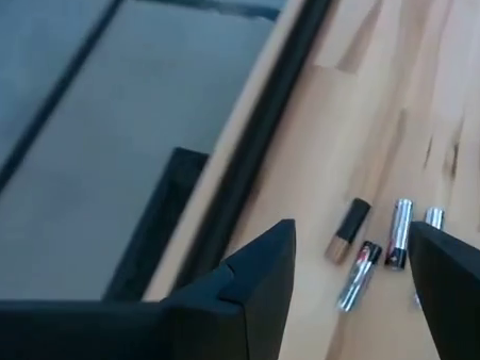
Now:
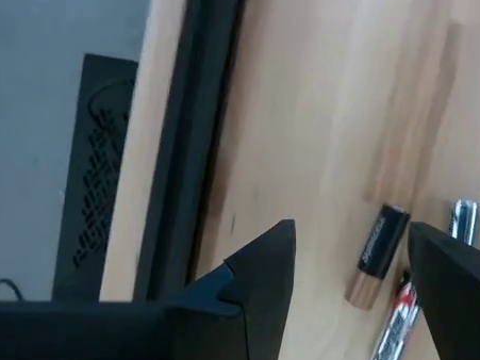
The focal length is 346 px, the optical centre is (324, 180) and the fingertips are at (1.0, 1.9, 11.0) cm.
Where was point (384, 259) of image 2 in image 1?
[352, 229]
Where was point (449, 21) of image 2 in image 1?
[401, 109]
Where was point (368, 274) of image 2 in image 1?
[340, 238]
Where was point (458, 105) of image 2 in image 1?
[405, 150]
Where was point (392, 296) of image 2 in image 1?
[356, 257]
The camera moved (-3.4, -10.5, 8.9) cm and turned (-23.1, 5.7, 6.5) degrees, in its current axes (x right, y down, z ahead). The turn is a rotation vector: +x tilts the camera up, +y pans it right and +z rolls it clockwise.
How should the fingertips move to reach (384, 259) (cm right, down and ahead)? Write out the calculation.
Match in image 1: (352, 229)
Lens distortion: small
With the camera's turn undone = (352, 229) rotated by (23.1, -5.7, -6.5) degrees = (315, 86)
Parallax in y = 86 − 259 = -173 px
Pixels from centre = 86 − 180 = -94 px
Depth = (focal length × move down − pixels from centre × move ahead) ÷ parallax = (346 × (-10.5) − (-94) × 8.9) ÷ (-173) = (-3633 − (-836.6)) ÷ (-173) = -2796.4 ÷ (-173) = 16.2 cm
Right of the camera = (x − centre x) × depth ÷ focal length = (384 − 324) × 16.2 ÷ 346 = 2.8 cm
Down from the camera = (y − centre y) × depth ÷ focal length = (259 − 180) × 16.2 ÷ 346 = 3.7 cm
From the fingertips = (right, down, depth) − fingertips = (2.8, 3.7, 16.2) − (1.0, 1.9, 11.0) = (1.8, 1.8, 5.2) cm
Would closing now pinch that exact spot? no
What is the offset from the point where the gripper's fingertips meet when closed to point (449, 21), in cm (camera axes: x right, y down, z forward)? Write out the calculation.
Match in image 1: (401, 109)
Lens distortion: small
With the camera's turn undone = (401, 109) rotated by (23.1, -5.7, -6.5) degrees = (358, -65)
Parallax in x = 358 − 449 = -91 px
Pixels from centre = 358 − 324 = 34 px
Depth = (focal length × move right − pixels from centre × move ahead) ÷ parallax = (346 × (-3.4) − 34 × 8.9) ÷ (-91) = (-1176.4 − 302.6) ÷ (-91) = -1479 ÷ (-91) = 16.3 cm
Right of the camera = (x − centre x) × depth ÷ focal length = (449 − 324) × 16.3 ÷ 346 = 5.9 cm
Down from the camera = (y − centre y) × depth ÷ focal length = (21 − 180) × 16.3 ÷ 346 = -7.5 cm
From the fingertips = (right, down, depth) − fingertips = (5.9, -7.5, 16.3) − (1.0, 1.9, 11.0) = (4.9, -9.4, 5.3) cm
Would closing now pinch that exact spot? no
